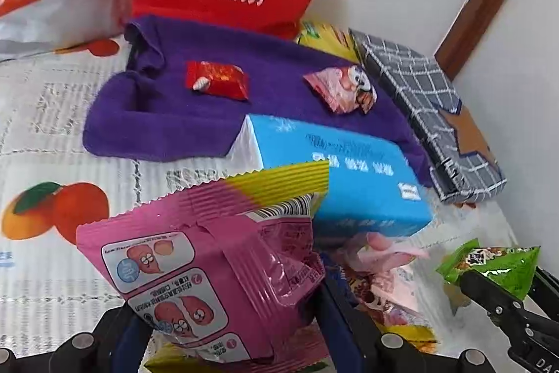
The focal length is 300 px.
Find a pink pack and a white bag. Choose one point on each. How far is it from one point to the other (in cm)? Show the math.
Pink pack: at (218, 265), depth ≈ 8.6 cm
White bag: at (43, 4), depth ≈ 22.1 cm
Offset across the image ≈ 30.4 cm
Depth offset = 22.1 - 8.6 = 13.5 cm
Distance = √(offset across the image² + depth offset²) = √(30.4² + 13.5²) = 33.3 cm
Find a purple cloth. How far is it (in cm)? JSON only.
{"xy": [158, 122], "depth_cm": 21.2}
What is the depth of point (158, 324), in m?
0.088
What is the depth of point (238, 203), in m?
0.106
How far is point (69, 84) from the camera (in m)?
0.259
